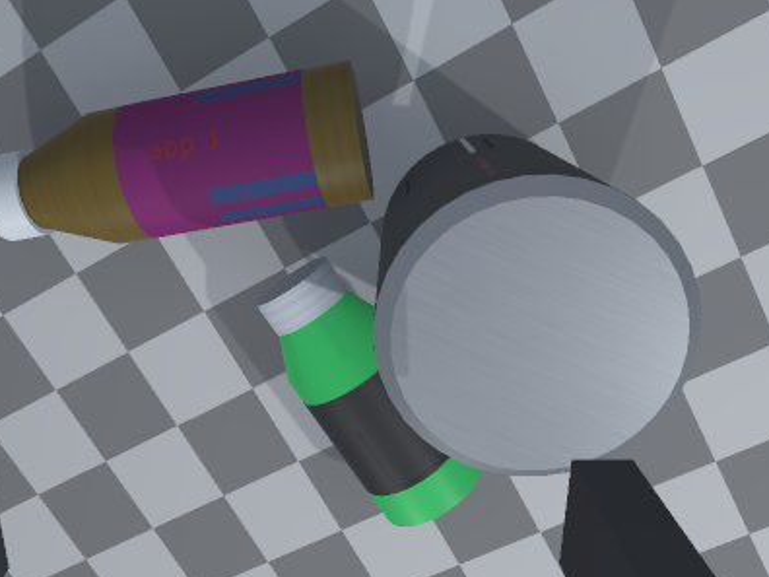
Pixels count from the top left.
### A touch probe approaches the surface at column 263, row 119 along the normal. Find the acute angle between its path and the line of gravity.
about 27 degrees

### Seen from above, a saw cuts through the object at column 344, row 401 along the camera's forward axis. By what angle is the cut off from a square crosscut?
about 58 degrees

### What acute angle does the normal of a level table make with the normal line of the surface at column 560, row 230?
about 0 degrees

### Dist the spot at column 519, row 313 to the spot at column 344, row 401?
about 0.10 metres

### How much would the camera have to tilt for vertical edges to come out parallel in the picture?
about 73 degrees

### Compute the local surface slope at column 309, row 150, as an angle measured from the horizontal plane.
about 4 degrees

